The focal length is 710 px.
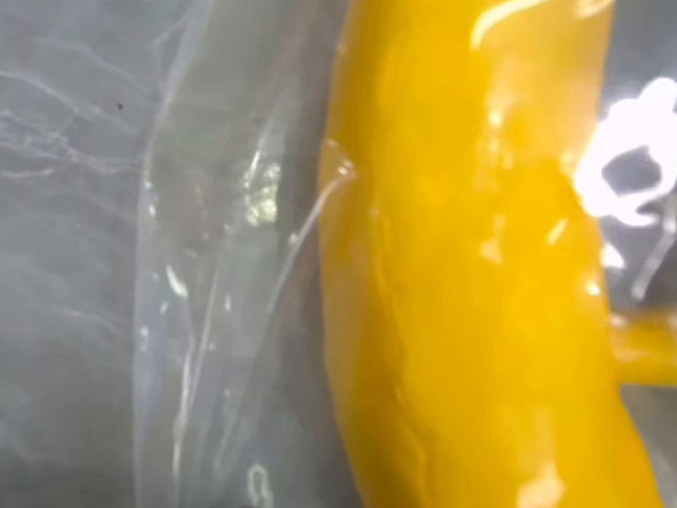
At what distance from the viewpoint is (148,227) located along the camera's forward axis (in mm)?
109

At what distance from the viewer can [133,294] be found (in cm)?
10.8

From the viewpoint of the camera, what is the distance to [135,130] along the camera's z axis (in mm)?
109

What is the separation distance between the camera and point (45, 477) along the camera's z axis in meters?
0.103

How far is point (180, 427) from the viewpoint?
10.8cm

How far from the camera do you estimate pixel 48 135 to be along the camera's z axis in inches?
4.16

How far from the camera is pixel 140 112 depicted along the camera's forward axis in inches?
4.32

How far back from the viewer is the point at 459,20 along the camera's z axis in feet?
0.264

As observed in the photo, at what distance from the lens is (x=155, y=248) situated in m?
0.109
